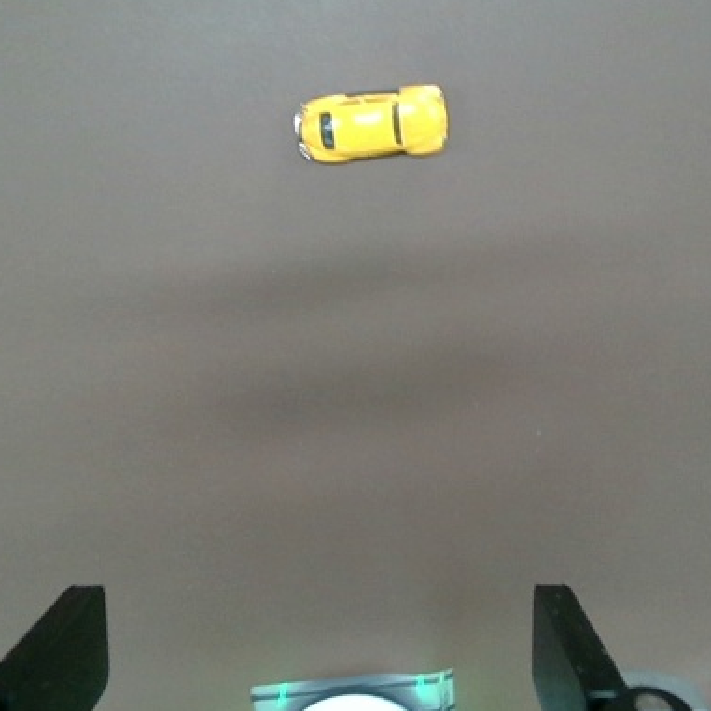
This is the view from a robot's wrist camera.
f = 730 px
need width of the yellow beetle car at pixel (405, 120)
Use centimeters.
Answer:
4.4
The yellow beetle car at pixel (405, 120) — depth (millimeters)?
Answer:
511
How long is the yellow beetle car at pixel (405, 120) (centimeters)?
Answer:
10.8
